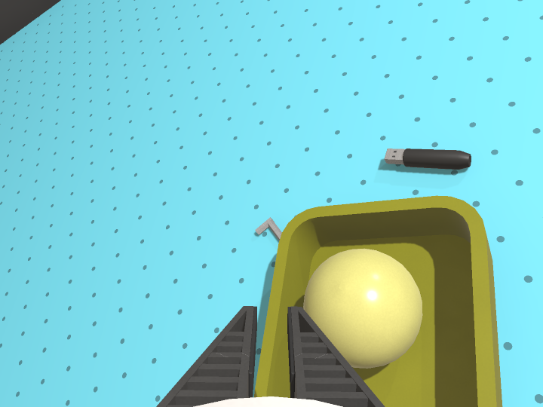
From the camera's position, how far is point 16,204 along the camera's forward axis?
0.488 meters

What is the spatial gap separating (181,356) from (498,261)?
0.198m

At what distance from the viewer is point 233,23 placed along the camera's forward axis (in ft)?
1.535

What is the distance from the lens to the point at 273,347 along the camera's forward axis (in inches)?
9.41

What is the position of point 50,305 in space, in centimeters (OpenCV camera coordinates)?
(-18.2, 8.4, 38.6)

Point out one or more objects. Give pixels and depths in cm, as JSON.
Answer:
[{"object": "plug", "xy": [429, 158], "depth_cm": 27.9}, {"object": "tray", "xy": [440, 283], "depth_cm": 24.8}, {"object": "hex key", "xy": [271, 226], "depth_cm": 31.6}, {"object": "ball", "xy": [365, 306], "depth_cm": 20.4}]

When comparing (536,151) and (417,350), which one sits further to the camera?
(536,151)

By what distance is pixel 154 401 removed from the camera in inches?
11.69

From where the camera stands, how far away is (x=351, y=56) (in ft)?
1.207

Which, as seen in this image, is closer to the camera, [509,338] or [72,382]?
[509,338]

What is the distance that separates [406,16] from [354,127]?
105 mm

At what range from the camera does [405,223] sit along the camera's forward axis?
256 mm

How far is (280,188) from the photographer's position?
335 mm

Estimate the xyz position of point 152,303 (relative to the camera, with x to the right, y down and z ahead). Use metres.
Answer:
(-0.085, 0.072, 0.337)

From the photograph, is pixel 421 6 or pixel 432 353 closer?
pixel 432 353

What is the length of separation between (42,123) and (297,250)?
16.27 inches

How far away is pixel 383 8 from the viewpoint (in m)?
0.378

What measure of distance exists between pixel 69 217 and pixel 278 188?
0.713ft
